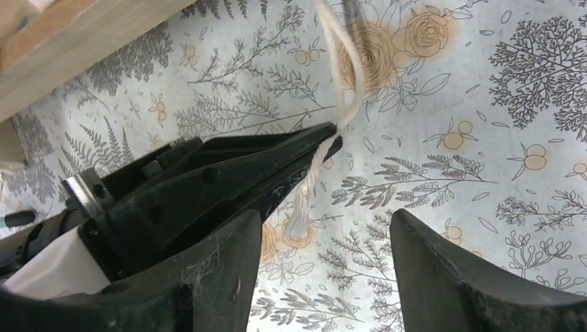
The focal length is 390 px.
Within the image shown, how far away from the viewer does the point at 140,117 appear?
0.372 meters

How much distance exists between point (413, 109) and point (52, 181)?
16.86 inches

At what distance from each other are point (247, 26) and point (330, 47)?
2.90 inches

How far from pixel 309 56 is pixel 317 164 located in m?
0.098

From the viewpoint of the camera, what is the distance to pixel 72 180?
0.155 m

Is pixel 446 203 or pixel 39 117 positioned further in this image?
pixel 39 117

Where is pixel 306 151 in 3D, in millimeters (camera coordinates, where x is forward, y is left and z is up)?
(206, -7, 8)

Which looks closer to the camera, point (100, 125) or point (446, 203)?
point (446, 203)

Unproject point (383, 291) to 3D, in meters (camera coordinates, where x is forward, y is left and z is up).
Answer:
(0.276, -0.066, -0.092)

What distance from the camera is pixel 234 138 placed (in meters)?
0.234

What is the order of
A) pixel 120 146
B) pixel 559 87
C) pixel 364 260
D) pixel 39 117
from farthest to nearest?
1. pixel 39 117
2. pixel 120 146
3. pixel 364 260
4. pixel 559 87

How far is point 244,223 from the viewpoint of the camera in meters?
0.126

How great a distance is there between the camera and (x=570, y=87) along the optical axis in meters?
0.194

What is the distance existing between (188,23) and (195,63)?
0.032 meters

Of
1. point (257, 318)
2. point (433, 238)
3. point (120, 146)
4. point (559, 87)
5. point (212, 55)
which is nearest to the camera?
point (433, 238)

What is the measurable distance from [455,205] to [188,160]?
164 millimetres

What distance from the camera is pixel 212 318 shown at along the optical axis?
0.090 metres

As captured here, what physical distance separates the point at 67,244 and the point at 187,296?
0.098 m

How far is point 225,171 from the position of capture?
18.3 cm

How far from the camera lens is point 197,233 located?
172 mm

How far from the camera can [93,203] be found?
15.8cm

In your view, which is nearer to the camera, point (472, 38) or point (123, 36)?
point (472, 38)

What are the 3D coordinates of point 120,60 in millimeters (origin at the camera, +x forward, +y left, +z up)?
(371, 159, 98)
